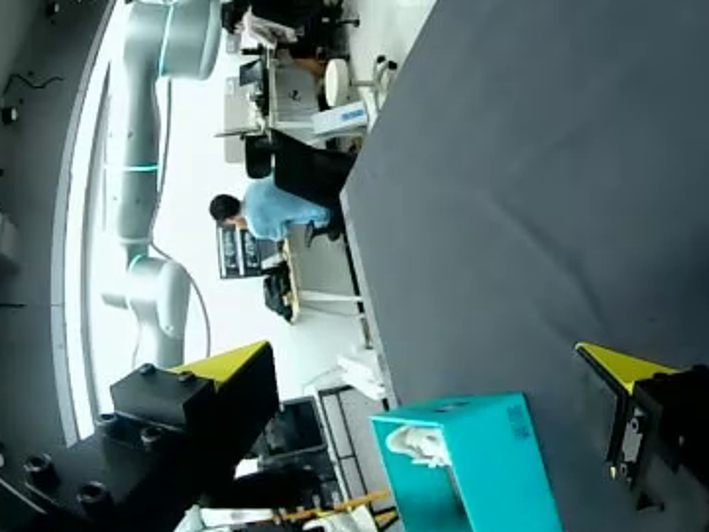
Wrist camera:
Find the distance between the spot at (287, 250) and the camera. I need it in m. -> The camera is 2.823 meters from the spot at (287, 250).
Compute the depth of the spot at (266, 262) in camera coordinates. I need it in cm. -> It's 335.6 centimeters away.
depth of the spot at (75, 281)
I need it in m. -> It's about 2.766 meters away.
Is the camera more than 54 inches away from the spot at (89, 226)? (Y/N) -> Y
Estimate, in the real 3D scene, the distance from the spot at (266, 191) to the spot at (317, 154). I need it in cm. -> The distance is about 41.8 centimeters.
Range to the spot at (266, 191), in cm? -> Its depth is about 256.5 centimeters.
